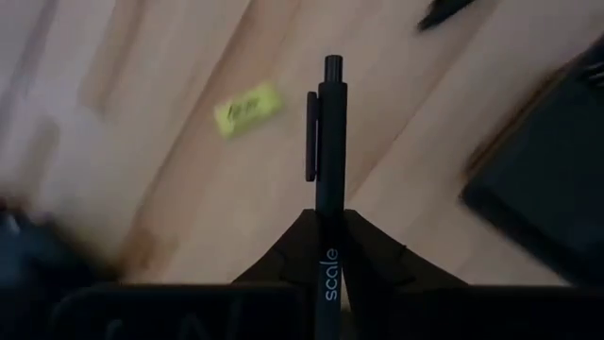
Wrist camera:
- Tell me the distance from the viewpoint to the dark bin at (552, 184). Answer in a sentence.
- The estimated depth of the dark bin at (552, 184) from the camera is 20.4 cm.
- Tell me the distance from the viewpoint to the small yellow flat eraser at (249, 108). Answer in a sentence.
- The estimated depth of the small yellow flat eraser at (249, 108) from the camera is 22.4 cm.
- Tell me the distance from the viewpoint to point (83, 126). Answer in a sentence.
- The estimated depth of point (83, 126) from the camera is 25.6 cm.
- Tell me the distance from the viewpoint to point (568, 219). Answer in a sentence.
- The estimated depth of point (568, 219) from the camera is 20.7 cm.
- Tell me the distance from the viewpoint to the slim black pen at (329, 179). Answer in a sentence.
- The estimated depth of the slim black pen at (329, 179) from the camera is 9.7 cm.
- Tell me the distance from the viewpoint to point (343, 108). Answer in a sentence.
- The estimated depth of point (343, 108) from the camera is 9.7 cm.
